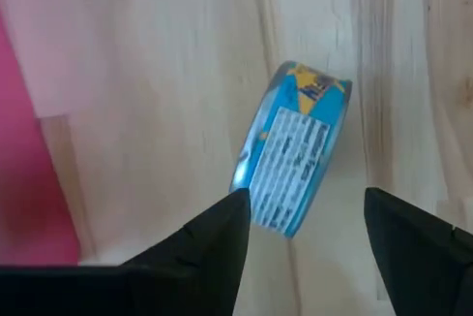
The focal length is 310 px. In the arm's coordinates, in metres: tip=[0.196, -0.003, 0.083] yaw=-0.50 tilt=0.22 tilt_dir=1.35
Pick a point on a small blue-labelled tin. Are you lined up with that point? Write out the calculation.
Small blue-labelled tin: pixel (293, 151)
Where the gripper would land: (309, 187)
Error right in the picture ≈ -0.007 m
Error up in the picture ≈ 0.015 m
Picture right, in the arm's axes = (cos(yaw), sin(yaw)) = (cos(-0.50), sin(-0.50)) = (0.878, -0.479)
Picture up, in the arm's axes = (-sin(yaw), cos(yaw)) = (0.479, 0.878)
Move = error right × picture right + error up × picture up = -0.007 × (0.878, -0.479) + 0.015 × (0.479, 0.878) = (0.001, 0.017) m
Target = tip + move = (0.196, -0.003) + (0.001, 0.017) = (0.197, 0.014) m
Length of the move = √(0.001² + 0.017²) = 0.017 m
Lined up (within 0.02 m)? 0.017 < 0.02, so yes
